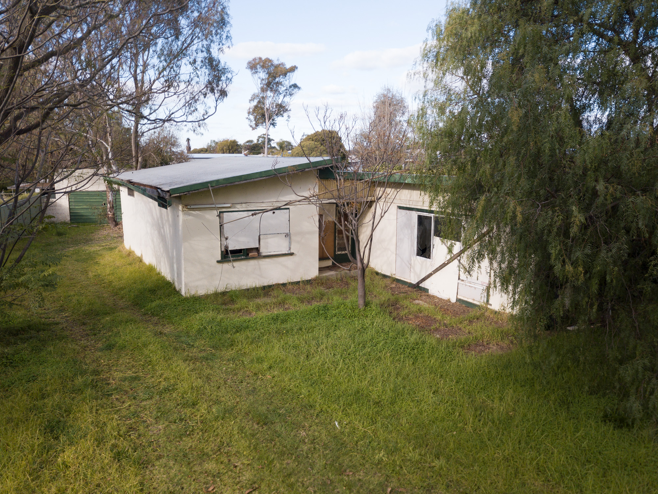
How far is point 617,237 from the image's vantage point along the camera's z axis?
13.9 feet

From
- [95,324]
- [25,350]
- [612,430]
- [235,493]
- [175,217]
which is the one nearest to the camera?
[235,493]

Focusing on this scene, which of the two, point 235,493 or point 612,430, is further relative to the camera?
point 612,430

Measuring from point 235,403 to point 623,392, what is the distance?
4387 mm

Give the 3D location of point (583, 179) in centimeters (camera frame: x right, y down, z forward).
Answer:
(252, -67, 433)

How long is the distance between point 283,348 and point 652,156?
5202 millimetres

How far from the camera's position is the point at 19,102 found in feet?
16.5

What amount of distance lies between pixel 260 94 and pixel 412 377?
1187 inches

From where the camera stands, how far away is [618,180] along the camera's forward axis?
426 cm

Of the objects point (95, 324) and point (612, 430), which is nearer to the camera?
point (612, 430)

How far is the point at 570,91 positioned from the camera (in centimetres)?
444

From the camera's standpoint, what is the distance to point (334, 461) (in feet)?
13.9

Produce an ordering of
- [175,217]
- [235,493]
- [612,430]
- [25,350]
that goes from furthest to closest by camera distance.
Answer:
[175,217], [25,350], [612,430], [235,493]

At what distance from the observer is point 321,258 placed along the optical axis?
12.8 m

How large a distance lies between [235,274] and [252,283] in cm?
50

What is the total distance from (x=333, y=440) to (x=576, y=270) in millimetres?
2975

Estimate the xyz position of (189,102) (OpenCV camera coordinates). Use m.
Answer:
(-2.62, -2.70, 8.22)

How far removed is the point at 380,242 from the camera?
39.4ft

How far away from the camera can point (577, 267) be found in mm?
4337

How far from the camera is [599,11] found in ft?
15.6

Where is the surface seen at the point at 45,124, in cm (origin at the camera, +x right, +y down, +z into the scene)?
(-474, -204, 731)

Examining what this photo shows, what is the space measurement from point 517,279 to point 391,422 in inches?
83.9

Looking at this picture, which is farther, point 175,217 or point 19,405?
point 175,217
